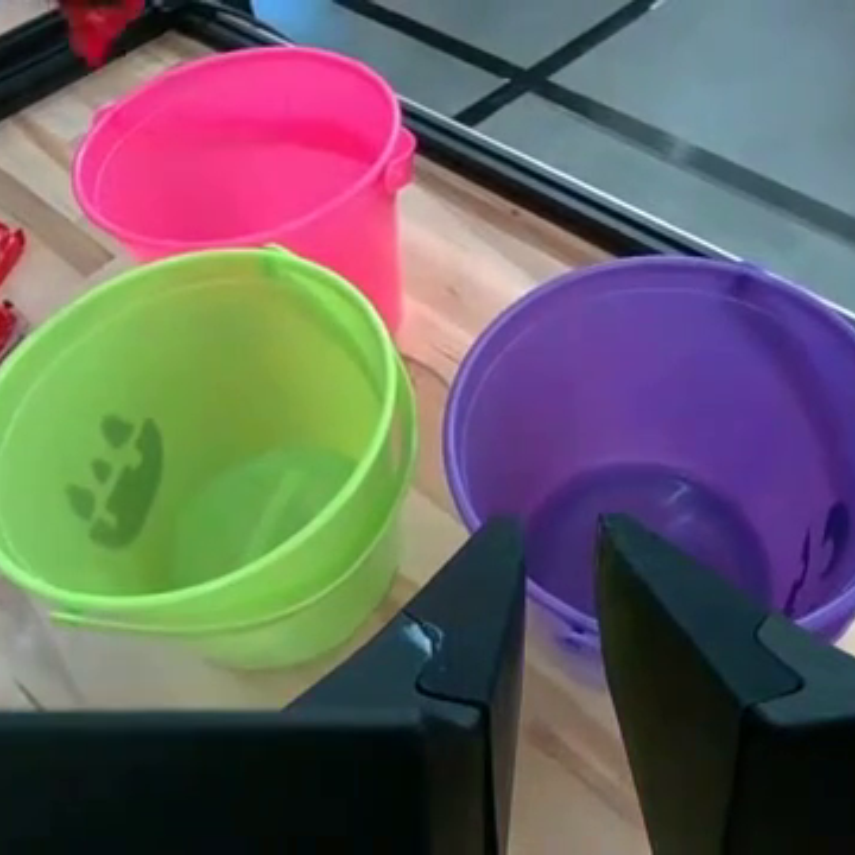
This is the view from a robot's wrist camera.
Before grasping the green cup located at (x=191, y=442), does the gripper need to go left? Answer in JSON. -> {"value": true}
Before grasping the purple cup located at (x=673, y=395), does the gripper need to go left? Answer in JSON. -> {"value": false}
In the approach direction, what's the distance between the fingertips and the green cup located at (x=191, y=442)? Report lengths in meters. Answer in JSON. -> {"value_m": 0.233}
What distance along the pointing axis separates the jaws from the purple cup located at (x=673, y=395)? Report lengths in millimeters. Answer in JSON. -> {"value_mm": 217}
